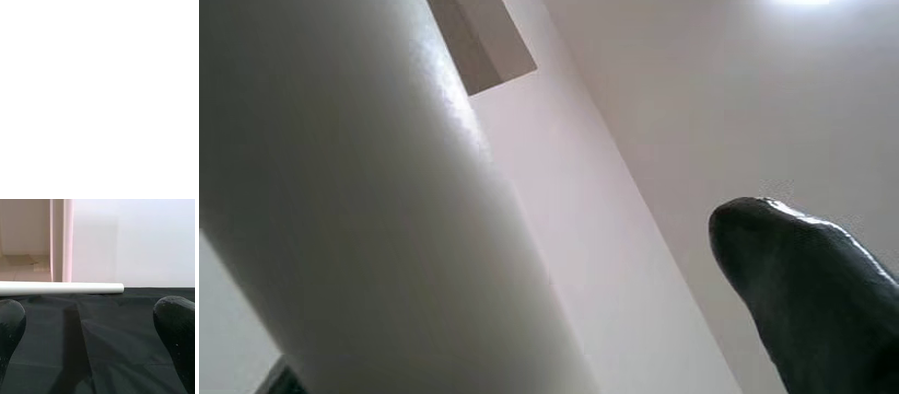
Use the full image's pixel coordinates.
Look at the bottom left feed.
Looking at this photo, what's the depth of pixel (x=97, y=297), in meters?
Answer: 0.547 meters.
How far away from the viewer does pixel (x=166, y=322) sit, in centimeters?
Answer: 9.5 centimeters.
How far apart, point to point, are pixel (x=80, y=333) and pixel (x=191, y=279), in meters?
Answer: 0.558 meters.
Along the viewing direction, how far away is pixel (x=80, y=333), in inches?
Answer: 15.8 inches.
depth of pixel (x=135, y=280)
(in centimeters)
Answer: 76.9 centimeters.
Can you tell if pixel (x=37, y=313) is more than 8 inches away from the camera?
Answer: Yes.
